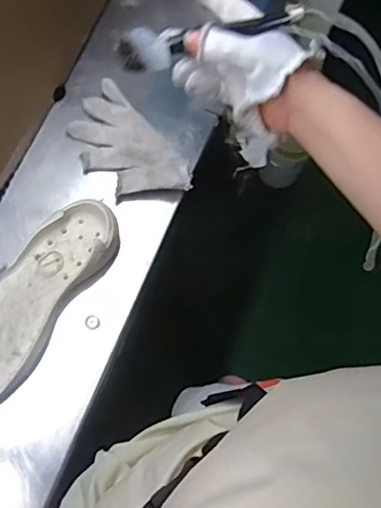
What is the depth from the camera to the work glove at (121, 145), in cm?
73.3
